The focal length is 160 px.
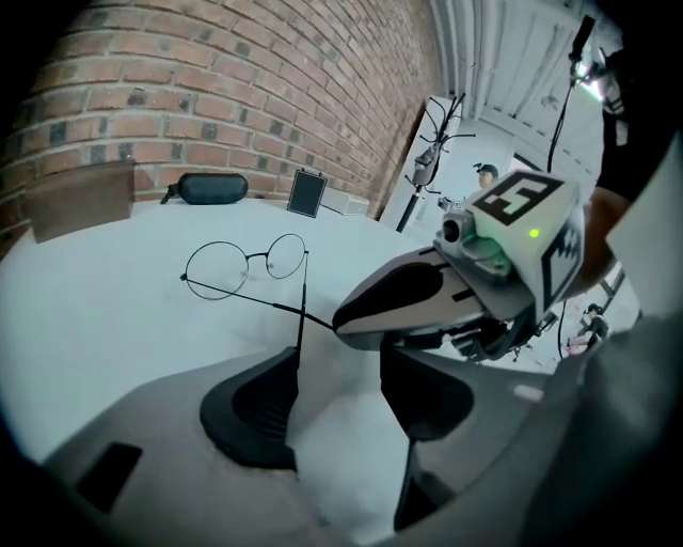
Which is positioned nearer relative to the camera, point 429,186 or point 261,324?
point 261,324

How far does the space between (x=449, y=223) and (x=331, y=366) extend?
151 mm

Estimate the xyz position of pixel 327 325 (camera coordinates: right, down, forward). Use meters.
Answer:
(-0.014, 0.055, 0.153)

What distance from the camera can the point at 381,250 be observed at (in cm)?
41.7

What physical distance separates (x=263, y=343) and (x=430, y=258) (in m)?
0.157

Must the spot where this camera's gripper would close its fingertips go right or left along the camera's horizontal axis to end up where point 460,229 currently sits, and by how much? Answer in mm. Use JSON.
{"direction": "right", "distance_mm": 82}

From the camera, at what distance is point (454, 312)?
0.275 feet

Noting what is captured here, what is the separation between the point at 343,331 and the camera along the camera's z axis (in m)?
0.112

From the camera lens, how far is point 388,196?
4.828ft

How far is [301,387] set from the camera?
0.097 m

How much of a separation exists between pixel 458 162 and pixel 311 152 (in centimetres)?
229.6

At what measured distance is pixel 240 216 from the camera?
0.295m

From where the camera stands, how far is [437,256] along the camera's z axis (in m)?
0.129

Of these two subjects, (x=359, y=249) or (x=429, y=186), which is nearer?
(x=359, y=249)

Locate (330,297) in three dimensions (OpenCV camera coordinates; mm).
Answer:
(-14, 33, 190)

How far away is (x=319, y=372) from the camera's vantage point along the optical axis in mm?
111

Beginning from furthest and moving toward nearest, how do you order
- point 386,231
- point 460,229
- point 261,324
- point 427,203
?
1. point 427,203
2. point 386,231
3. point 261,324
4. point 460,229

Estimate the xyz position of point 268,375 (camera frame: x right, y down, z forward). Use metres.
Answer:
(-0.033, 0.048, 0.061)

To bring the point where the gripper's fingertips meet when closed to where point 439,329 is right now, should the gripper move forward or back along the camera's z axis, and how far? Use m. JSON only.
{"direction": "back", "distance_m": 0.024}

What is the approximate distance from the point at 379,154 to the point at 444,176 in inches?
62.28

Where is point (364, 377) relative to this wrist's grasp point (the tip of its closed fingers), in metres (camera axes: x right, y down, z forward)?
(0.011, 0.037, 0.009)

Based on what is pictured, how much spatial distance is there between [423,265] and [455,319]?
0.057 meters

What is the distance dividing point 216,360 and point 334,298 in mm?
134

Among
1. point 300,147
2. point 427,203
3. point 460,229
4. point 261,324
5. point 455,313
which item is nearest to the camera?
point 455,313

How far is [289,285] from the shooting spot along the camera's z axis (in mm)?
181

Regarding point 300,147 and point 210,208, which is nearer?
point 210,208

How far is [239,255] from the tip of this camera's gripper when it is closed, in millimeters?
178
